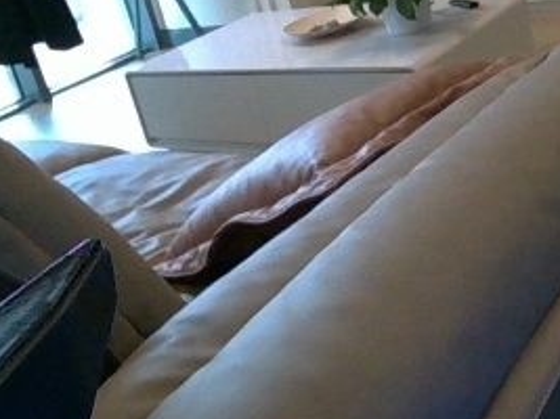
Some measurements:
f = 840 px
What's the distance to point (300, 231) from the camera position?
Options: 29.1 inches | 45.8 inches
29.1 inches
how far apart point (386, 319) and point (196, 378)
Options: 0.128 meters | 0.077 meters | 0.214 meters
0.128 meters
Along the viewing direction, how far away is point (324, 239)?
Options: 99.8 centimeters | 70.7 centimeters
70.7 centimeters
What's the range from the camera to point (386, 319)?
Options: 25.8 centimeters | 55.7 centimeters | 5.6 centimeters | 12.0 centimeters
55.7 centimeters
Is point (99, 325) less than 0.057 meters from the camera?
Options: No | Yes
No
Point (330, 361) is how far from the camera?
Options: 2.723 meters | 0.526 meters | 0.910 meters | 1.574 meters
0.526 meters
